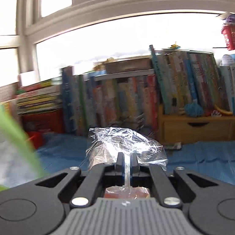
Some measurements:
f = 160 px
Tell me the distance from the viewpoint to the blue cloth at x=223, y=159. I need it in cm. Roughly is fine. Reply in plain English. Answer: About 36 centimetres.
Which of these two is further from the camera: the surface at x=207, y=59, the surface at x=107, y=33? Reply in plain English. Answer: The surface at x=107, y=33 lies farther out.
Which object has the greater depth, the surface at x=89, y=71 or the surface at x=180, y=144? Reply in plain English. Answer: Probably the surface at x=89, y=71.
